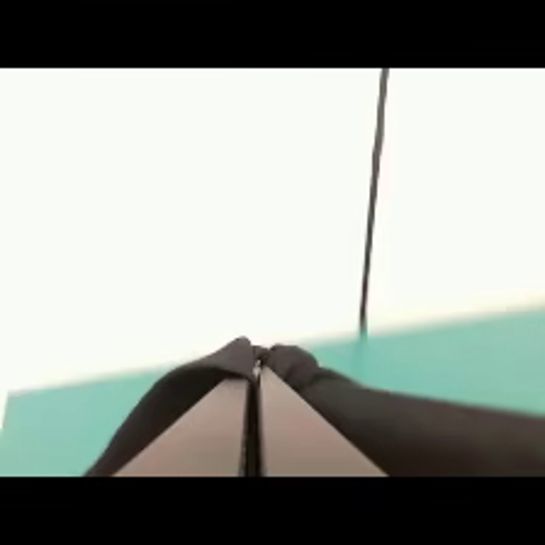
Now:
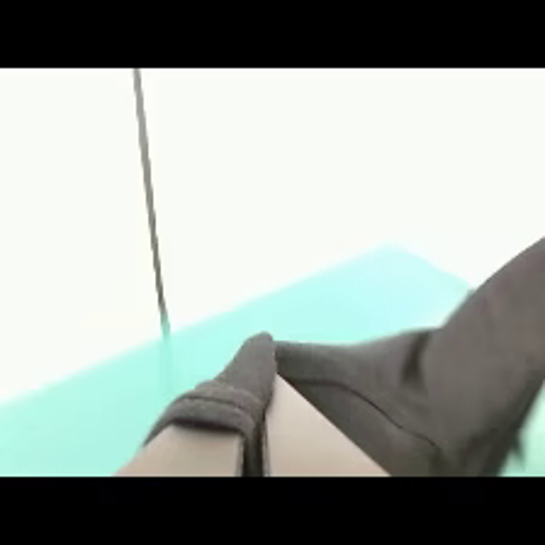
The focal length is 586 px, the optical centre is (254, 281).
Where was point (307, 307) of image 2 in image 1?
[514, 353]
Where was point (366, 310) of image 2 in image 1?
out of view
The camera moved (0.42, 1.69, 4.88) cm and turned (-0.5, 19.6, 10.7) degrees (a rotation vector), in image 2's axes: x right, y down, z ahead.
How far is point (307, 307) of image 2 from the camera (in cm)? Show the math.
Same point in image 1: (514, 353)
Lens distortion: small
Corrected for the turn = (514, 353) rotated by (0.5, -19.6, -10.7) degrees = (307, 314)
Disparity in y = 314 − 307 = 7 px, too small to triangulate
Depth by eye ≈ 120.6 cm
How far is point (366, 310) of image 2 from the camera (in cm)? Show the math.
Same point in image 1: out of view, so can't triangulate
Depth by eye ≈ 118.9 cm
